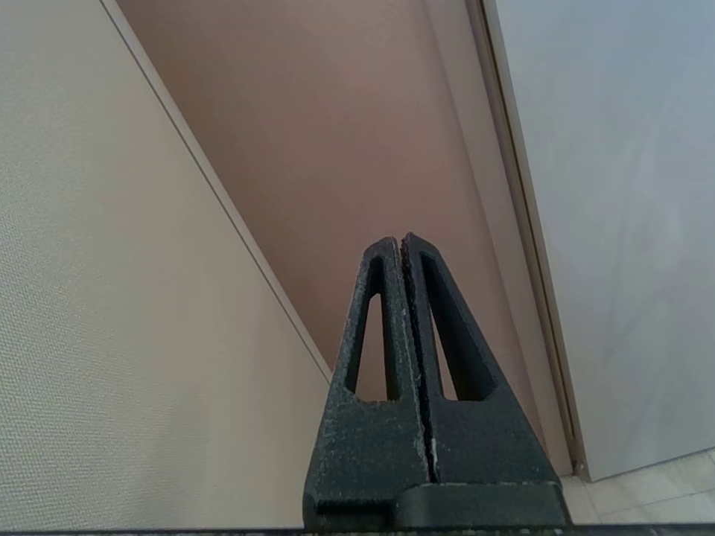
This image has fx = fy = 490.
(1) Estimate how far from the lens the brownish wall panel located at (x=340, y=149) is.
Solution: 542 millimetres
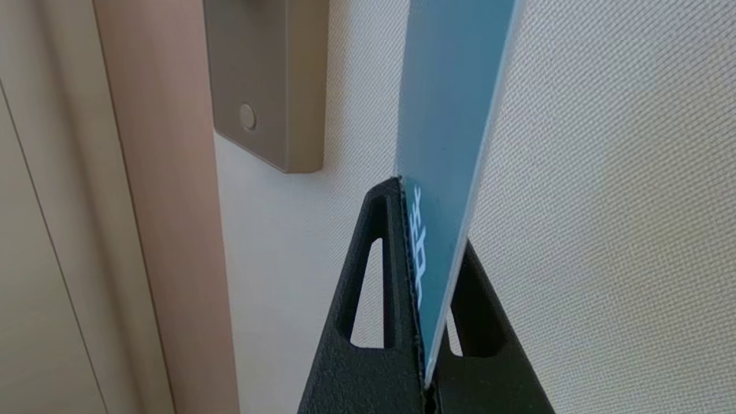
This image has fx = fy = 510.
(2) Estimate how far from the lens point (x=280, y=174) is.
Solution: 296 millimetres
